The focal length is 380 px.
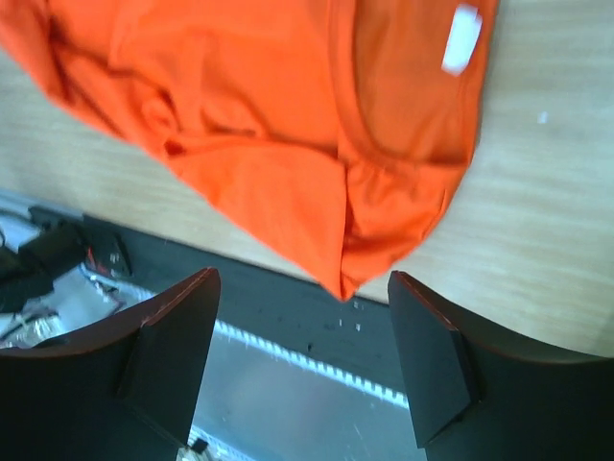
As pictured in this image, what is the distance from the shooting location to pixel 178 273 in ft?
1.457

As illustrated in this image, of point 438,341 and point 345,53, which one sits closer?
point 438,341

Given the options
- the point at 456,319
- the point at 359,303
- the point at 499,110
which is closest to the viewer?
the point at 456,319

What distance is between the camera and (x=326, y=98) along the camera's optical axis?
0.790 feet

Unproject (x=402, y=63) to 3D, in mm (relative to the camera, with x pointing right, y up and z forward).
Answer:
(53, 93, 210)

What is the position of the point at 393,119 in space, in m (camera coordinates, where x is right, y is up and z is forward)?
(0.052, 0.067, 0.229)

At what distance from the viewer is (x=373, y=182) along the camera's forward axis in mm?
247

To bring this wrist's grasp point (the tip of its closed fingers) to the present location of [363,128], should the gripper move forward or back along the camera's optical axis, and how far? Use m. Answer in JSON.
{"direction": "forward", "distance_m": 0.086}

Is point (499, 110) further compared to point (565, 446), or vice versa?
point (499, 110)

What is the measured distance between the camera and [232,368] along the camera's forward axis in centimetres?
50.9

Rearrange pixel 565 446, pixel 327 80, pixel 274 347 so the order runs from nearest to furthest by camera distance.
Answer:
pixel 565 446
pixel 327 80
pixel 274 347

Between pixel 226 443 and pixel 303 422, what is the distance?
27.8 cm

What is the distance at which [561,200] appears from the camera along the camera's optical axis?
207 millimetres

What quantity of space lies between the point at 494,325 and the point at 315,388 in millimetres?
380

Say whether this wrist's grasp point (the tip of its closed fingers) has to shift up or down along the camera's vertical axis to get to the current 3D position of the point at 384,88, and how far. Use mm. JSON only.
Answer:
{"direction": "up", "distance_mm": 102}

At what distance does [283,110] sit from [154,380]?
0.688ft

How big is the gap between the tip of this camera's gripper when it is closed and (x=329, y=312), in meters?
0.214

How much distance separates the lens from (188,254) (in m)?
0.416

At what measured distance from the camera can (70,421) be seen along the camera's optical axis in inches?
2.37

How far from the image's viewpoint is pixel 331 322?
358mm

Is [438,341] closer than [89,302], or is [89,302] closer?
[438,341]

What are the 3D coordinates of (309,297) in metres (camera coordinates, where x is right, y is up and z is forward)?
(0.001, -0.063, 0.356)

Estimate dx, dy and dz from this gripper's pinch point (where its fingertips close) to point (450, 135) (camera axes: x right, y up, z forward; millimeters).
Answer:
(85, 72, 66)

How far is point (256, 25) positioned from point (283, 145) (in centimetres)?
7.7

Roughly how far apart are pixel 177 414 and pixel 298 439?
0.489 metres

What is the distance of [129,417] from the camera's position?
75mm

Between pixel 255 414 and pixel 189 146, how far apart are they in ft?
1.415
